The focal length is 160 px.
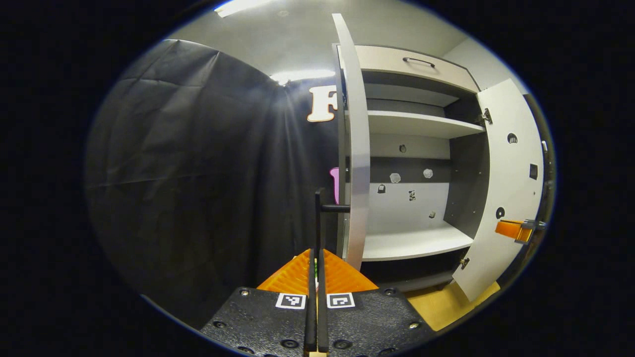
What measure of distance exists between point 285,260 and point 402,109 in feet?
4.213

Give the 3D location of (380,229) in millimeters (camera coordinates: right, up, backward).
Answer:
(299, -263, -674)

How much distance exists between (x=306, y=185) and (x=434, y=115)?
94.8cm

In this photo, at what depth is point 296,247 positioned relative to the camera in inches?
45.33

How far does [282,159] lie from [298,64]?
3.331 ft

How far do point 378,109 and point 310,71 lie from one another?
881mm

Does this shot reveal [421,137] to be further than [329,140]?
No

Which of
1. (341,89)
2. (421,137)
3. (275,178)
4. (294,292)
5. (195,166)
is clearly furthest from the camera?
(275,178)

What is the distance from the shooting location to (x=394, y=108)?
1.883ft

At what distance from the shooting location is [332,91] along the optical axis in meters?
0.977

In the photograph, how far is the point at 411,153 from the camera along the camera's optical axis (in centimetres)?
58.6

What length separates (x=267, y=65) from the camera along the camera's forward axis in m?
1.106

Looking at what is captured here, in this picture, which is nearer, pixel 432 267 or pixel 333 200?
pixel 432 267

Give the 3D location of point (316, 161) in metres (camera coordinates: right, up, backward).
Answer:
(-0.003, 0.152, -1.092)

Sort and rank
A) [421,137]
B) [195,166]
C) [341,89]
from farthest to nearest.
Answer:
1. [421,137]
2. [195,166]
3. [341,89]

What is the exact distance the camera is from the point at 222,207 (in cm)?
54.3

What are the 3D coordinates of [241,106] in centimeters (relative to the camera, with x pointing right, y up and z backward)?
(-35.2, 39.4, -60.7)

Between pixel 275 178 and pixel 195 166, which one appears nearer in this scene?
pixel 195 166

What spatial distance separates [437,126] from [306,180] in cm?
90.7

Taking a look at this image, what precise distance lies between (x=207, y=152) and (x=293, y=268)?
0.550 metres

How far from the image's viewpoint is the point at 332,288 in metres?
0.075

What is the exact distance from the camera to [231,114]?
0.550 metres

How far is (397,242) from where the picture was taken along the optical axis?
500 millimetres
